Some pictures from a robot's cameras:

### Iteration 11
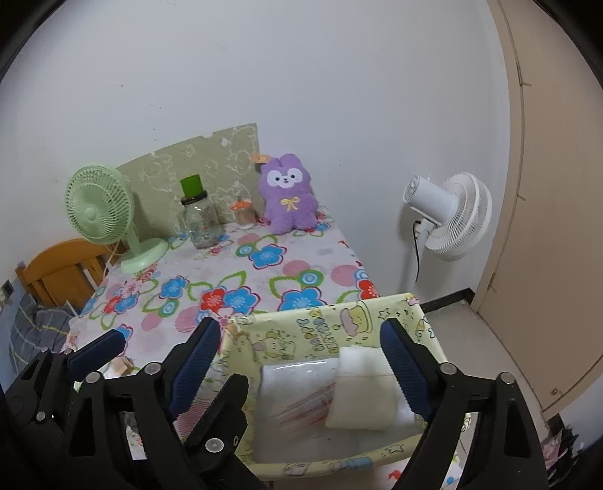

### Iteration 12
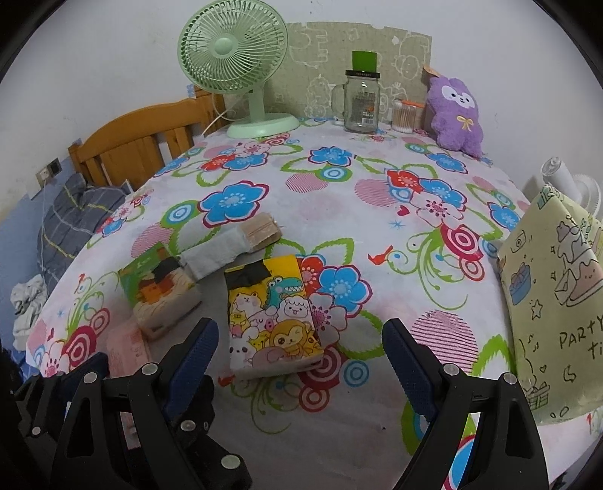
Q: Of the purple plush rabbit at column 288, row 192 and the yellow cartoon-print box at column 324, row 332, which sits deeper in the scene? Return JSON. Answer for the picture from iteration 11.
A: {"value": "purple plush rabbit"}
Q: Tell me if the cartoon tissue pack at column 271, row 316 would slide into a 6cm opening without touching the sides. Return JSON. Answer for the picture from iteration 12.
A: {"value": true}
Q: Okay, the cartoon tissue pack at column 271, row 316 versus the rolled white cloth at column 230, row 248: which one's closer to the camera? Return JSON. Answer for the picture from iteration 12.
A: {"value": "cartoon tissue pack"}
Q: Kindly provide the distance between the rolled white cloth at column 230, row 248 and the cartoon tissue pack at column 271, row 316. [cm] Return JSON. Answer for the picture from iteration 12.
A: {"value_cm": 7.7}
